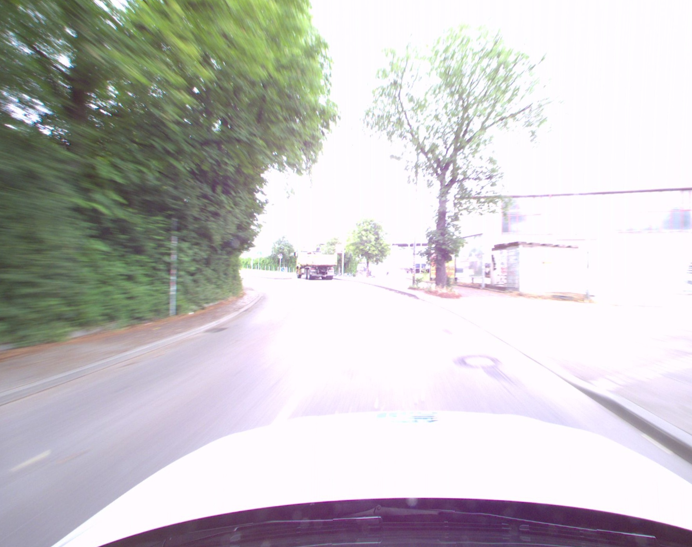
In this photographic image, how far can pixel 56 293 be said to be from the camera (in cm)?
874

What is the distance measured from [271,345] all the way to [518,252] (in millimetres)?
15558

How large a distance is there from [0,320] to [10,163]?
2.76 meters

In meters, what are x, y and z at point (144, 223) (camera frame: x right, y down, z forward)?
(-5.40, -1.38, 11.49)

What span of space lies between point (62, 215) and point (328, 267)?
30859 mm

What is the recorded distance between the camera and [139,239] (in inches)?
442

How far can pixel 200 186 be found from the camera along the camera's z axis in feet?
48.6

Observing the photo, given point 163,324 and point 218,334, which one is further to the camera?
point 163,324

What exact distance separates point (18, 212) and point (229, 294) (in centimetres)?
1053

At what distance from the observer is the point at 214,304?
16017 mm

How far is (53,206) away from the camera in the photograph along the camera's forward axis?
8200 millimetres

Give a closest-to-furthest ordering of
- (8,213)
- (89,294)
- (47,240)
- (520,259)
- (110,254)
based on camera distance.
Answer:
(8,213)
(47,240)
(89,294)
(110,254)
(520,259)

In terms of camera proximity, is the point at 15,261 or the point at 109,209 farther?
the point at 109,209

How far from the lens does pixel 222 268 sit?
55.1 feet

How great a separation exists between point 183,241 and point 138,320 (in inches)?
118

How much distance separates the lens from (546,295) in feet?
55.2

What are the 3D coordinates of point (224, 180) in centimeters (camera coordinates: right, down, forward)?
(-484, -380, 1664)

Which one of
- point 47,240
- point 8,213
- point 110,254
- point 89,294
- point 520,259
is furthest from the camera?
point 520,259

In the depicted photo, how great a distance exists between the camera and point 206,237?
49.1 ft

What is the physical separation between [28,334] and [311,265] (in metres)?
31.1

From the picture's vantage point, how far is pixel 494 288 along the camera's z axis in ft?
66.6

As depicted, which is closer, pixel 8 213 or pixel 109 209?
pixel 8 213

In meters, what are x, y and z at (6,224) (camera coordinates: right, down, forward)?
(-5.88, -0.87, 7.73)
